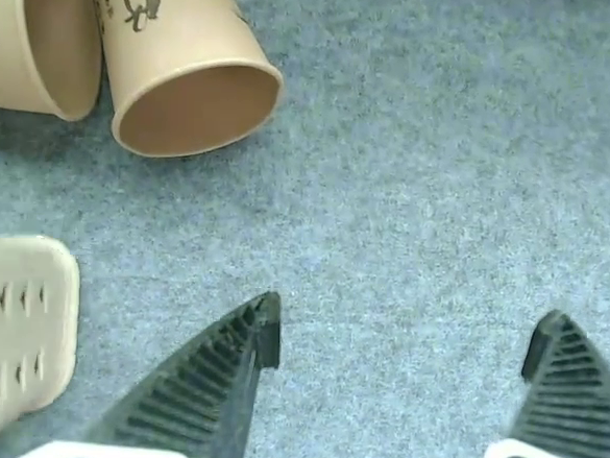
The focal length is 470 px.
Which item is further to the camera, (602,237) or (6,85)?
(602,237)

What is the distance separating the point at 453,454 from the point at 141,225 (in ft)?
0.64

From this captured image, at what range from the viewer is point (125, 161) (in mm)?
243

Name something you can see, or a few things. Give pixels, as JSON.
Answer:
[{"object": "basket", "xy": [17, 326]}]

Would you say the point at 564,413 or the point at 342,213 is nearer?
the point at 564,413

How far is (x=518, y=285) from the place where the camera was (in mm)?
265

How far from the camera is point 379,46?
0.916ft

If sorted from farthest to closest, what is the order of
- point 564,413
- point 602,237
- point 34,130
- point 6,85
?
point 602,237 → point 34,130 → point 6,85 → point 564,413

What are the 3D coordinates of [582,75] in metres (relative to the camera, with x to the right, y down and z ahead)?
(0.179, -0.099, 0.299)

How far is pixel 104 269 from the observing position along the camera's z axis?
9.14 inches

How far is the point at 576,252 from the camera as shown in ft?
0.90

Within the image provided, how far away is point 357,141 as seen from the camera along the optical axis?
266mm

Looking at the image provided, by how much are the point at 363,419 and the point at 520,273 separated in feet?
0.39

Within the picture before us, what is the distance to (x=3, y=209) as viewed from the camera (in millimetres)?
230

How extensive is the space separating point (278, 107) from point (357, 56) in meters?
0.06

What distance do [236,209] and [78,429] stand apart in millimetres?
125

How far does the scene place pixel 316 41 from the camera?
0.895ft

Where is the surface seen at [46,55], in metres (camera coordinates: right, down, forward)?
(-0.112, -0.075, 0.206)
